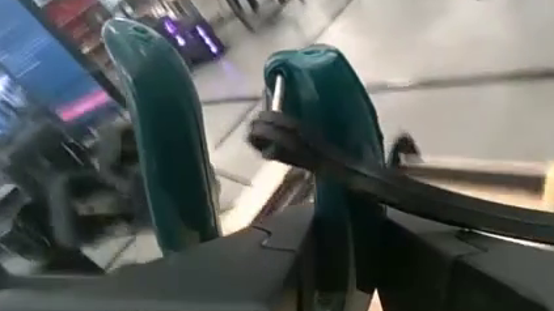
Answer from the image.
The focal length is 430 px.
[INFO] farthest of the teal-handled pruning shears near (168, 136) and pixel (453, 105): Pixel (453, 105).
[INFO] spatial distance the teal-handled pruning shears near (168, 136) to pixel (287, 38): 417 centimetres.
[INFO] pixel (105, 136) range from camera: 45 centimetres.
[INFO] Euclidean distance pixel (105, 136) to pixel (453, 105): 200 centimetres.
